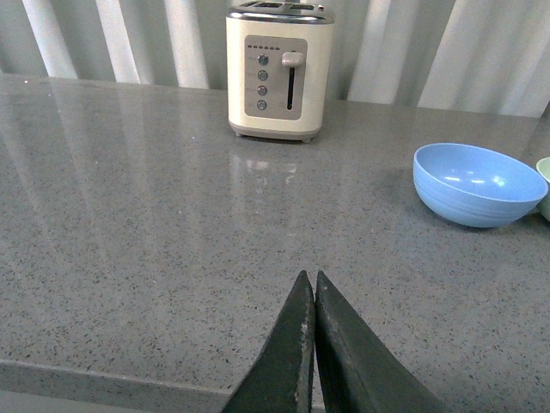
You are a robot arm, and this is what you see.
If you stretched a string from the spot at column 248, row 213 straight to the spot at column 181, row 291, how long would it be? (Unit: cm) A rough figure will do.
13 cm.

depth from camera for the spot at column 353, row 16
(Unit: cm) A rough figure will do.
68 cm.

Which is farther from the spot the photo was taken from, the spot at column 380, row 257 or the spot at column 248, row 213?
The spot at column 248, row 213.

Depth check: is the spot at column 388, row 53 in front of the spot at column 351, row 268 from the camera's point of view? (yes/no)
No.

